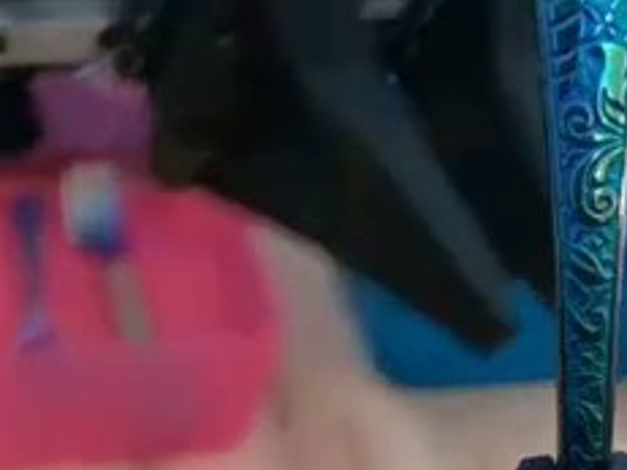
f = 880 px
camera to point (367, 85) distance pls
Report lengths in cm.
It's 16.5 centimetres away.

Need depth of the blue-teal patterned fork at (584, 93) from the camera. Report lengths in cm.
8.3 centimetres, roughly.

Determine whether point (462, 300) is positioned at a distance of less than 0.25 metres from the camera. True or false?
True.

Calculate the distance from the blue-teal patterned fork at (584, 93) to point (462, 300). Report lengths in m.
Looks like 0.079 metres.

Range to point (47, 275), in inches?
The depth is 19.5 inches.

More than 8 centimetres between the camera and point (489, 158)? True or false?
True.

